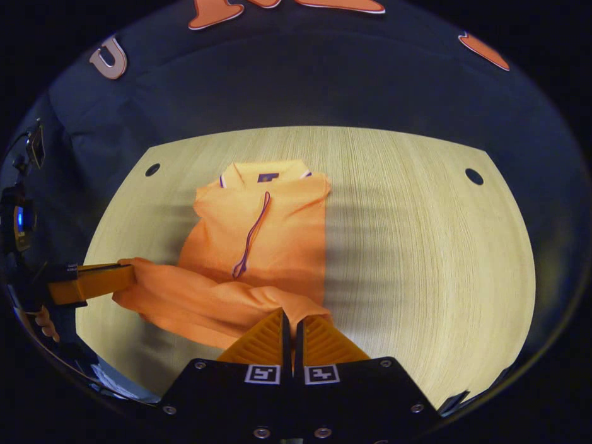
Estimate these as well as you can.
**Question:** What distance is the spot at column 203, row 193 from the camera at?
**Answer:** 358 millimeters.

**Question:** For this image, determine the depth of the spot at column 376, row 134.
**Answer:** 425 millimeters.

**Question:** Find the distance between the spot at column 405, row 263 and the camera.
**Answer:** 255 millimeters.

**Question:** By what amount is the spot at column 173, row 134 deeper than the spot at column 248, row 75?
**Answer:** 193 millimeters.

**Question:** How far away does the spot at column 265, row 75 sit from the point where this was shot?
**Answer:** 314 millimeters.

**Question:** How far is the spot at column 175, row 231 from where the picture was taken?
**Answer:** 332 millimeters.

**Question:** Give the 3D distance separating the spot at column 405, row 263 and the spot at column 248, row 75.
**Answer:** 497 millimeters.

